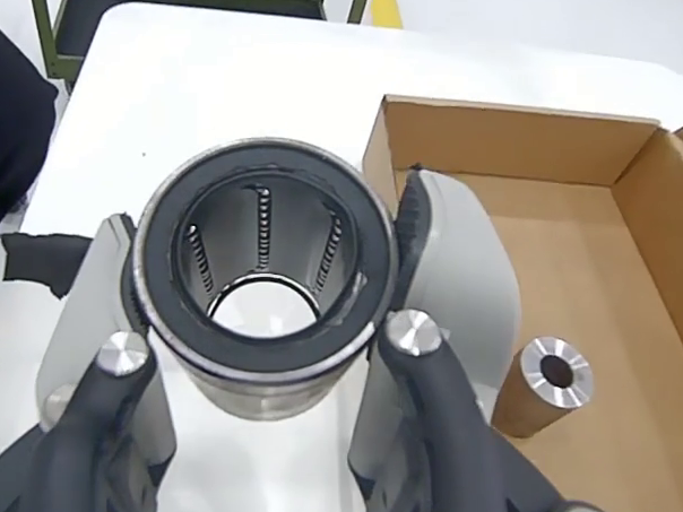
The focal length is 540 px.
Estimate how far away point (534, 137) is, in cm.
38.3
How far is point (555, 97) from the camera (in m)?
0.49
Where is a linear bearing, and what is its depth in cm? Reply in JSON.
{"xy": [259, 374], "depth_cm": 9.7}
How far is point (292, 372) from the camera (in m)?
0.10
